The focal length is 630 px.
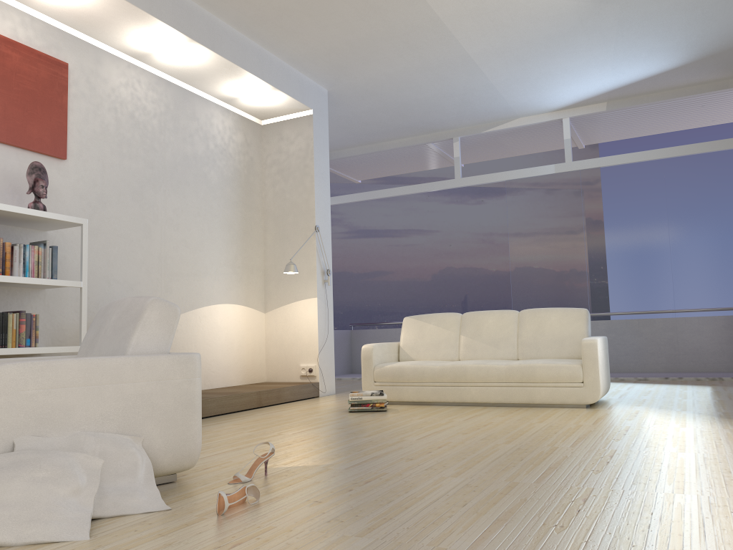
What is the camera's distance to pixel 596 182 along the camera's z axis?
27.1 ft

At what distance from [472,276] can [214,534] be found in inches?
496

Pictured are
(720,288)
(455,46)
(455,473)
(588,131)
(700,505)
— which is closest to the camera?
(700,505)

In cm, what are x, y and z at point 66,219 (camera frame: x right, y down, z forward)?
(-213, -39, 452)

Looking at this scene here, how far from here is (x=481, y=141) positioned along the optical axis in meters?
9.49

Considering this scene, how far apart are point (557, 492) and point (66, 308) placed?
4035mm

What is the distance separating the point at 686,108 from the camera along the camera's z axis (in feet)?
27.4

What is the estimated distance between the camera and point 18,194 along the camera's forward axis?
185 inches

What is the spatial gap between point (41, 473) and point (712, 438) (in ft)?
11.0

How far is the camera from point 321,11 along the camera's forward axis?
5.75m

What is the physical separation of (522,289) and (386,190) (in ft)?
8.38

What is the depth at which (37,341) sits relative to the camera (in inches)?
170

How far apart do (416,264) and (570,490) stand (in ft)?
38.0

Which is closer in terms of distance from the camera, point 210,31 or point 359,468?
point 359,468

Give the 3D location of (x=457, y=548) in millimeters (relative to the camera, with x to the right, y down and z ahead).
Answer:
(267, 800, 1861)

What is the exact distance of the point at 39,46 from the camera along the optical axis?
195 inches

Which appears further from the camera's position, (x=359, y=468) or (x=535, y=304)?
(x=535, y=304)

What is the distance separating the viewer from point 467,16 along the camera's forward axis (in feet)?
19.5

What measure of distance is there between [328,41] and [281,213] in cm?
199

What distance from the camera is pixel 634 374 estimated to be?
7.89 metres

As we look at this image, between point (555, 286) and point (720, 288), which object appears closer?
point (720, 288)

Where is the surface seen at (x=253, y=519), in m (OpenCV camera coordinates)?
(-0.40, 0.86, 2.23)

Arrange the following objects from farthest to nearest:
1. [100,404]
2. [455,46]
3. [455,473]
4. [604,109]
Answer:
[604,109] → [455,46] → [455,473] → [100,404]
